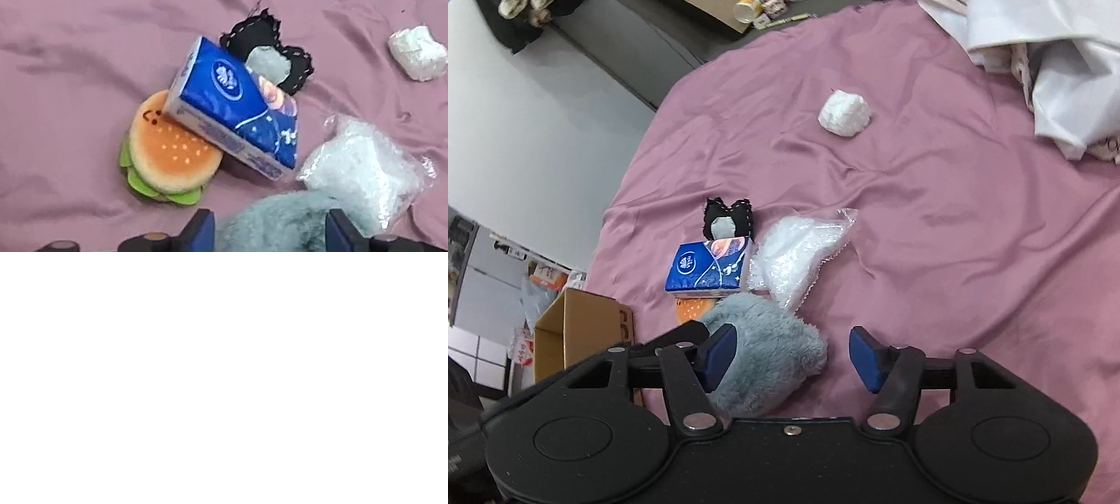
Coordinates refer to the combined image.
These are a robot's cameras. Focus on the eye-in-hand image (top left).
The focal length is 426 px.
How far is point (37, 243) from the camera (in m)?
0.176
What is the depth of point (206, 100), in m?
0.194
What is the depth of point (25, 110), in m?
0.203
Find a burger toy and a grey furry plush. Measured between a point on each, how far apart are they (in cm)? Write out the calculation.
Burger toy: at (169, 157), depth: about 19.7 cm
Grey furry plush: at (277, 251), depth: about 15.3 cm
Offset in the image plane: about 6.0 cm
Depth offset = 19.7 - 15.3 = 4.4 cm
Distance = sqrt(offset in the image plane^2 + depth offset^2) = sqrt(6.0^2 + 4.4^2) = 7.4 cm
